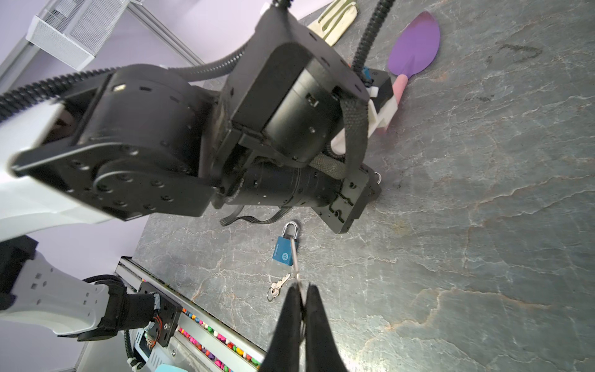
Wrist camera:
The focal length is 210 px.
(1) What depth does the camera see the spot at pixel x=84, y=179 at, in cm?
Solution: 10.2
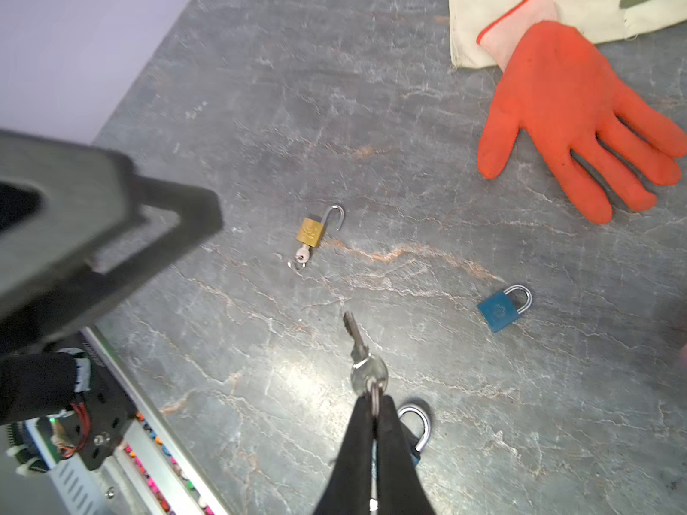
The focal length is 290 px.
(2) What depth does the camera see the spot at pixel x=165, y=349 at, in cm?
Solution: 35.2
